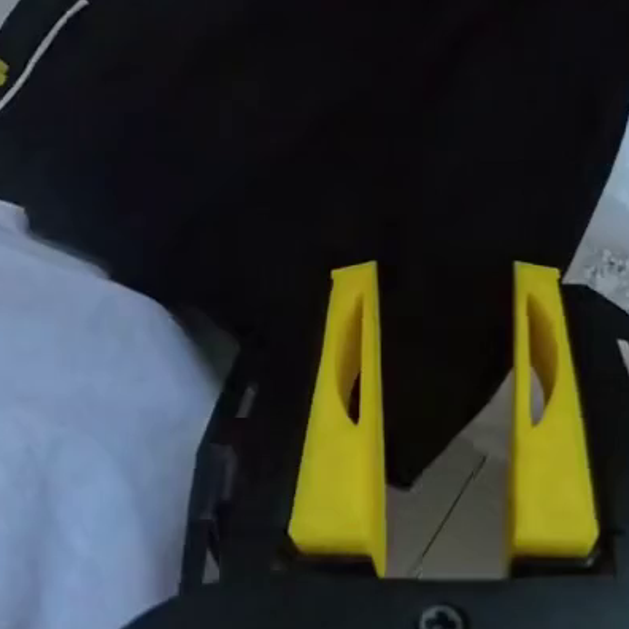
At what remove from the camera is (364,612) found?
4.8cm

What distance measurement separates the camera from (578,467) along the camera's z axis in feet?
0.201

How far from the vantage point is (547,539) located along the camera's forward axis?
0.179 feet

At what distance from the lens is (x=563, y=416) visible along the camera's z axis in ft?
0.226

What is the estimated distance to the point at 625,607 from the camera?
0.039m

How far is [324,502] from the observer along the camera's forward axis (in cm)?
6.9

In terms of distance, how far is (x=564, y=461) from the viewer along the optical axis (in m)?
0.063

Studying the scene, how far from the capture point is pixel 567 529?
0.179 ft

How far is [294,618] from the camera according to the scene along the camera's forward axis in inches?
1.95
